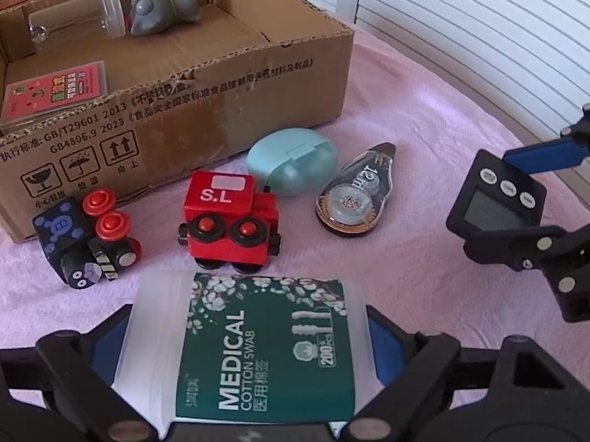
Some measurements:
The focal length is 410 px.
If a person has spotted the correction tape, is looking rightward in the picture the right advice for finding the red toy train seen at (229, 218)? no
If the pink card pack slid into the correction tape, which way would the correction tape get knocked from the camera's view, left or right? right
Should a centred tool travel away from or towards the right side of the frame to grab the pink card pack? away from
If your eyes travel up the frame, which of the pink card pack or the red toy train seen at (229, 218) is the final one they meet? the pink card pack
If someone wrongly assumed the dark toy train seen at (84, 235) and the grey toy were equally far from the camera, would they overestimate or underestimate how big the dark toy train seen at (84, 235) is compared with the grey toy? overestimate
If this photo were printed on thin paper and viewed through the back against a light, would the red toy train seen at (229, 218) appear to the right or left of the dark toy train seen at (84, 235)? left
